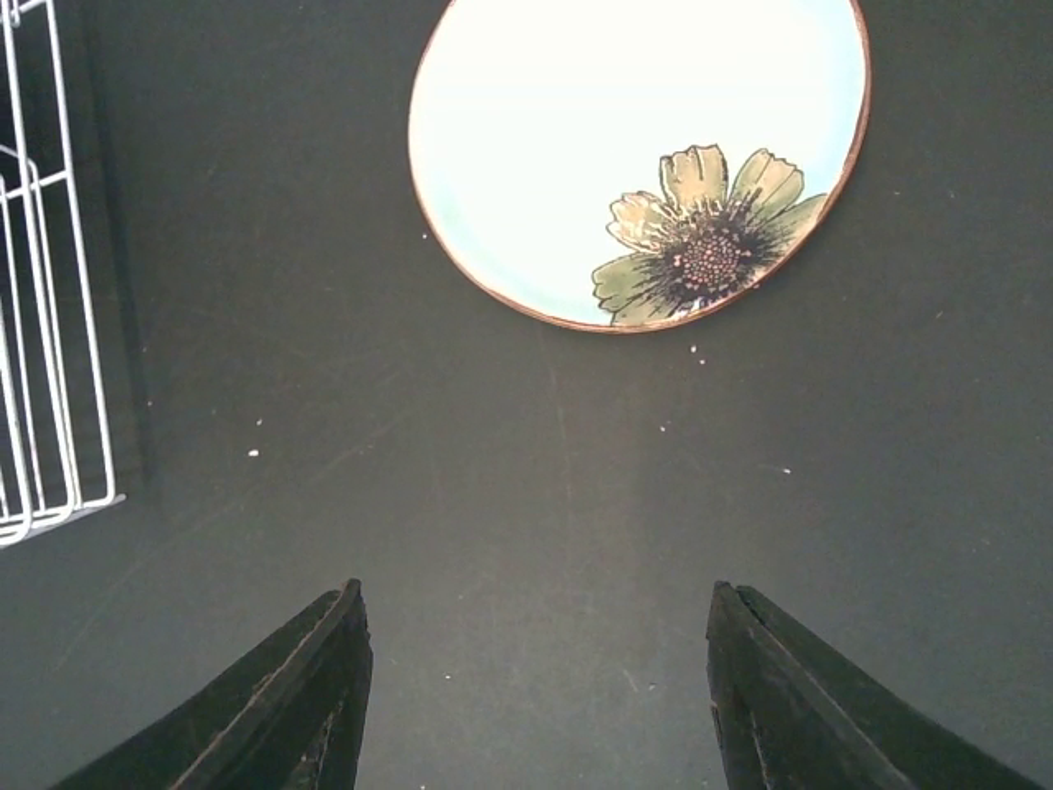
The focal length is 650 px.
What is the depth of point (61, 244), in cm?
40.0
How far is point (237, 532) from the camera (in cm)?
36.4
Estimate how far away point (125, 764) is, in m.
0.052
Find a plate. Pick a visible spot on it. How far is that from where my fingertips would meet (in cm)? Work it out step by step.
Where the fingertips would meet: at (538, 621), depth ≈ 9.6 cm
Plate: at (622, 160), depth ≈ 29.7 cm
Forward = object depth - fingertip depth = 29.7 - 9.6 = 20.1 cm
Right of the fingertips ≈ 4.5 cm
Down from the fingertips ≈ -14.3 cm
Straight-line distance = √(forward² + right² + down²) = √(20.1² + 4.5² + (-14.3)²) = 25.1 cm
